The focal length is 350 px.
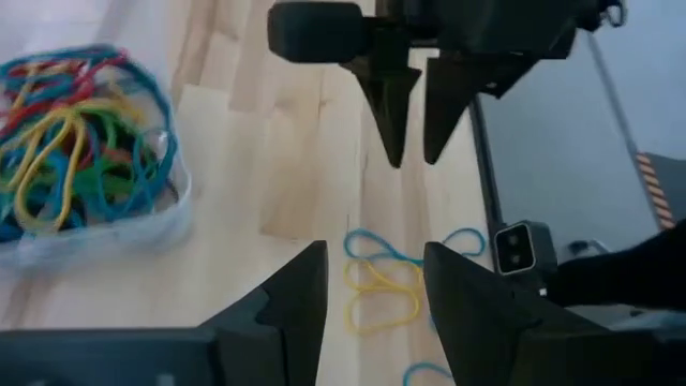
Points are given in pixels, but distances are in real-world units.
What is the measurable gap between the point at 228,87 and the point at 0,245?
8.39 inches

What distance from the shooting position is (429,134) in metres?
0.247

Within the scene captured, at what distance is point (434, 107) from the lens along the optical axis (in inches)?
9.34

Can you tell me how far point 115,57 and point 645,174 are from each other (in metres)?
2.310

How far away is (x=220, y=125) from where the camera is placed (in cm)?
32.3

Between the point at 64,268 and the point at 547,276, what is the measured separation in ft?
1.240

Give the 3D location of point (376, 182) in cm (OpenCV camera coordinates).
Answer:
(3.0, -1.3, 34.5)

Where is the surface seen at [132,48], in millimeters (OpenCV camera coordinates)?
(-205, -142, 330)

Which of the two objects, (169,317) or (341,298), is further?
(341,298)

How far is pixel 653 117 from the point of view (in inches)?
79.59

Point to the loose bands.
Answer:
(381, 284)

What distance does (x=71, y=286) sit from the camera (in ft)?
0.790

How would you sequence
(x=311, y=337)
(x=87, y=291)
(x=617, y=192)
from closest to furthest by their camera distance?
(x=311, y=337), (x=87, y=291), (x=617, y=192)

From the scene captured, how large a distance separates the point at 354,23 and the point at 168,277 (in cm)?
22.1

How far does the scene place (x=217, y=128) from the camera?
1.055 feet

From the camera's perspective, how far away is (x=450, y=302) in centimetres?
8.5

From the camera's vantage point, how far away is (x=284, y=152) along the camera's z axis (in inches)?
13.01

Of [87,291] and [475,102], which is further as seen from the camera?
[475,102]
